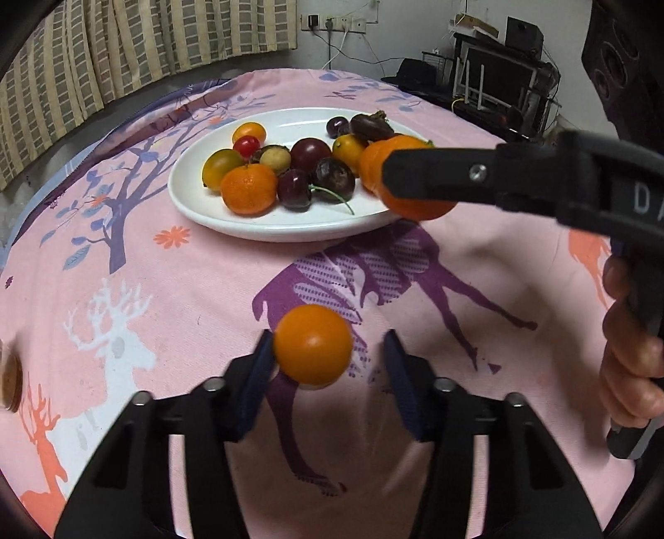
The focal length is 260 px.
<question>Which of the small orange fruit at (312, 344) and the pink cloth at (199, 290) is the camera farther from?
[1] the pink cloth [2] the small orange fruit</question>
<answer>1</answer>
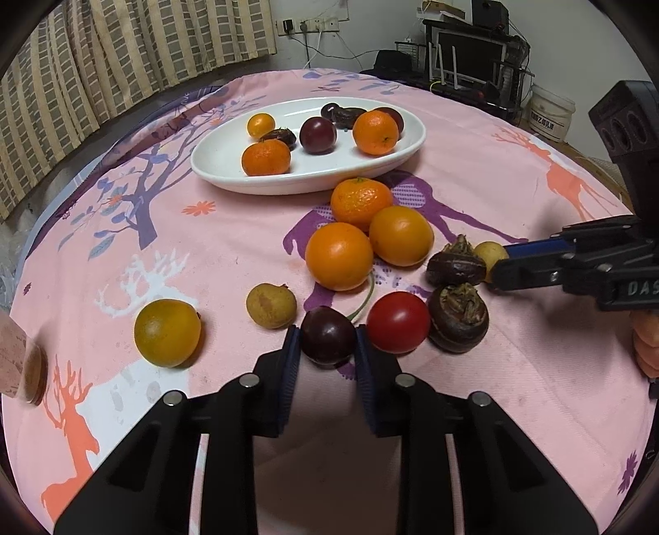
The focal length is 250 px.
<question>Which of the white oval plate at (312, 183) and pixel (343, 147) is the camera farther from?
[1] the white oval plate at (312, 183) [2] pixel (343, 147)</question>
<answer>2</answer>
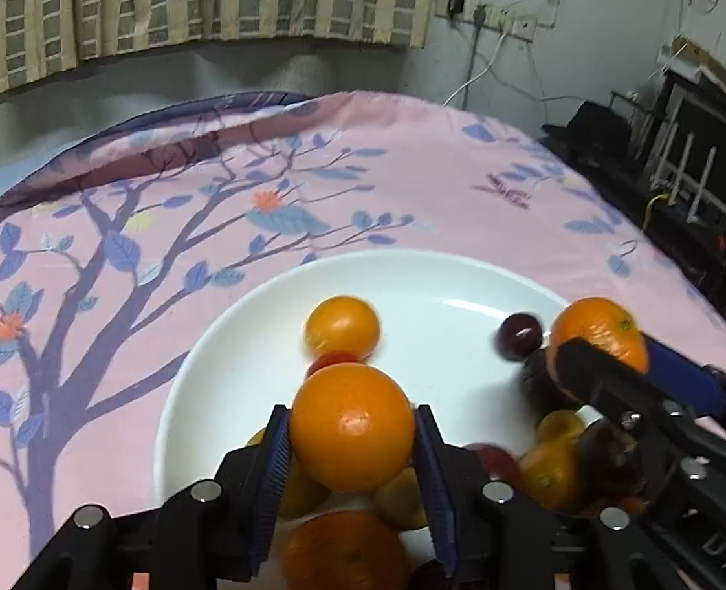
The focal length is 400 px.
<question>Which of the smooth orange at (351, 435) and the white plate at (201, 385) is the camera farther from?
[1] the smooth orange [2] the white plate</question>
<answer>2</answer>
